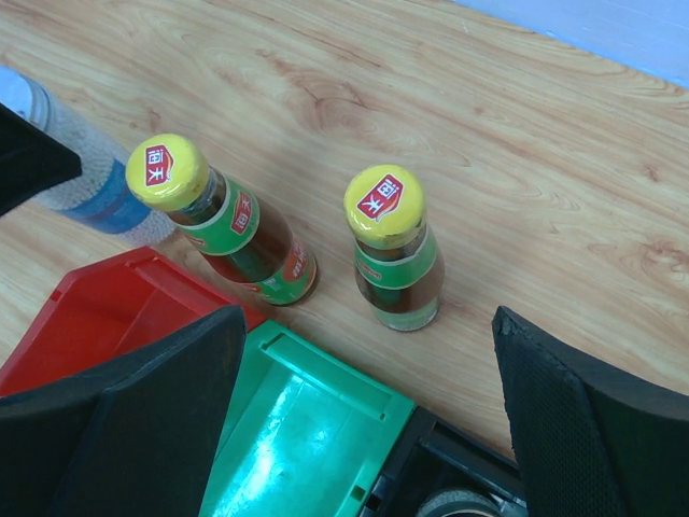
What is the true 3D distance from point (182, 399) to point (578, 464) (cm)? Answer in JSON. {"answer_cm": 8.4}
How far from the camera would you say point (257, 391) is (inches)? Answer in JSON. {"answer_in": 13.9}
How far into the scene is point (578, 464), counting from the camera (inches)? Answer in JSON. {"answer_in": 3.0}
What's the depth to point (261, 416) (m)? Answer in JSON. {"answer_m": 0.349}
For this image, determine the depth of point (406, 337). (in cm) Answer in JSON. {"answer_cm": 34.9}
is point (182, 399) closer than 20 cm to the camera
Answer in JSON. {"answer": true}
